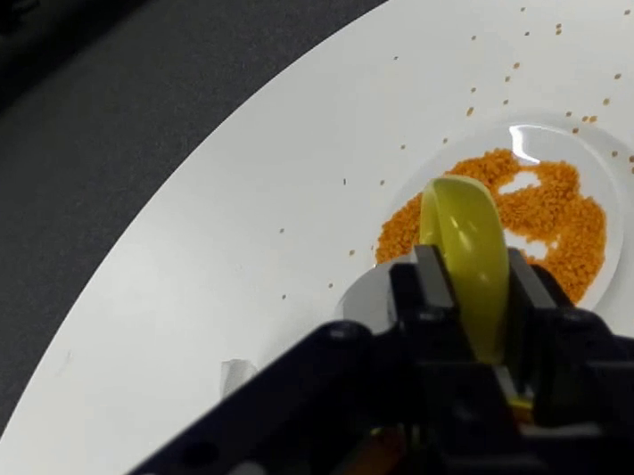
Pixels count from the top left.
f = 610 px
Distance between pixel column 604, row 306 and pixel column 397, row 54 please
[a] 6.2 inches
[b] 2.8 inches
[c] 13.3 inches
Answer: c
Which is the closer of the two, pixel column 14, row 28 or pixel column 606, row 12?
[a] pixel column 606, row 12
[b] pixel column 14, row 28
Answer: a
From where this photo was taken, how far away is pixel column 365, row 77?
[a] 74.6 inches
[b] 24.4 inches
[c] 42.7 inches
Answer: b
